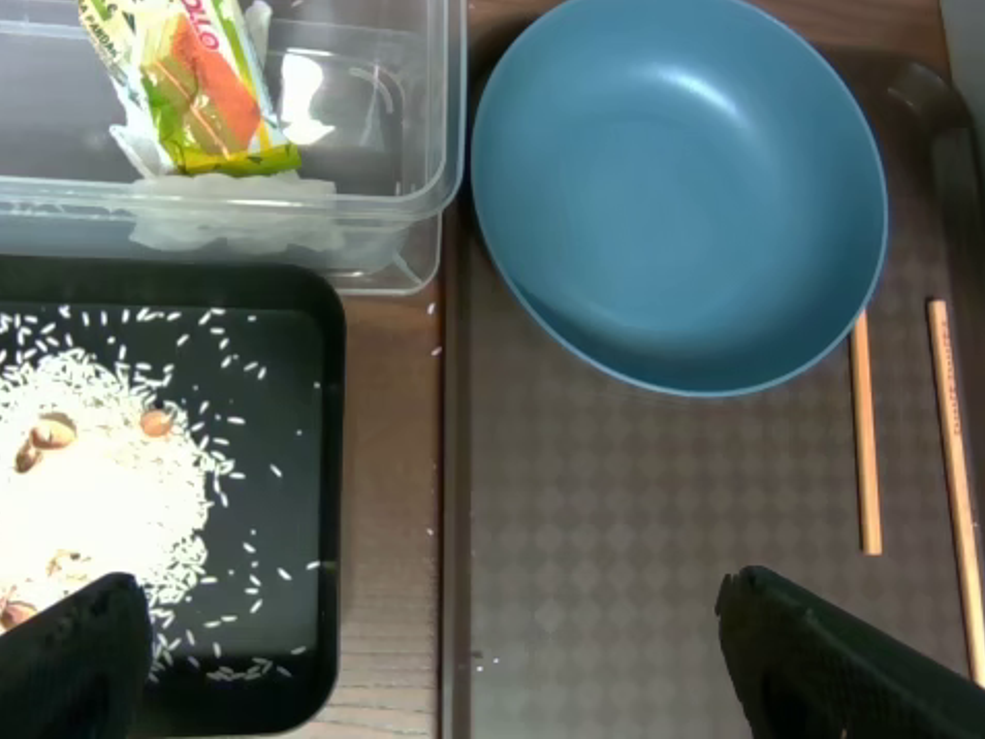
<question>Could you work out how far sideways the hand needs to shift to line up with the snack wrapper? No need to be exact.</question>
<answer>Left: 10 cm.</answer>
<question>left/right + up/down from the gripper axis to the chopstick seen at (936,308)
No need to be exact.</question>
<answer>Right: 27 cm / down: 6 cm.</answer>
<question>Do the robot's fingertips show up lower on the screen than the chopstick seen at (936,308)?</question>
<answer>Yes.</answer>
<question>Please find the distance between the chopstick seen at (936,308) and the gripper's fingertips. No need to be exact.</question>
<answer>Approximately 39 cm.</answer>
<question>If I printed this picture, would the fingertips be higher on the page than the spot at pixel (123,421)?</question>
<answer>No.</answer>
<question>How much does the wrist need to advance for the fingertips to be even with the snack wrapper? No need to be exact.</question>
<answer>Approximately 21 cm.</answer>
